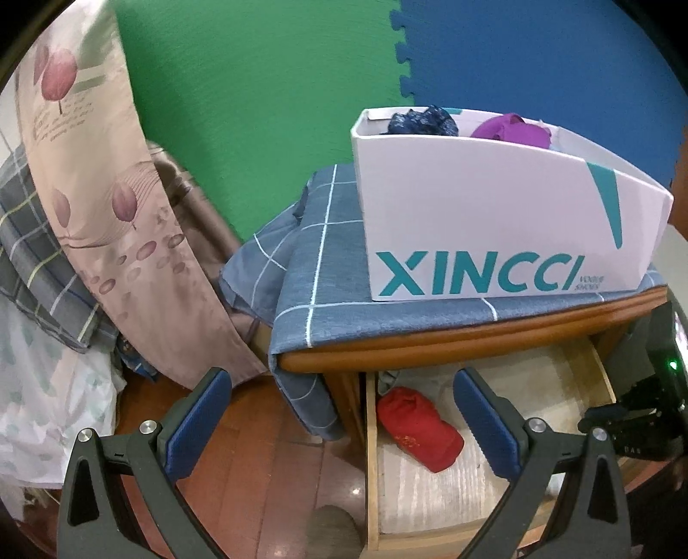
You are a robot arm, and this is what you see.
Is the camera more than 10 inches away from pixel (258,387)?

Yes

Say how far pixel (298,433) is from pixel (405,282). No need to be exact. Use a full sentence.

A string stretched from pixel (298,433) to pixel (405,282) would measure 22 inches.

Which would the camera see as farther away: pixel (245,313) or pixel (522,305)? Use a full sentence.

Measured from the camera, the farther of pixel (245,313) and pixel (522,305) is pixel (245,313).

Judging by depth only, is pixel (264,335) nearer to the viewer than pixel (405,282)?

No

is pixel (298,433) closer than 55 inches to the camera

Yes

Please report the distance between the lens and pixel (291,421). No need to be exact. Use a full sentence.

Measured from the camera, pixel (291,421) is 24 inches away.

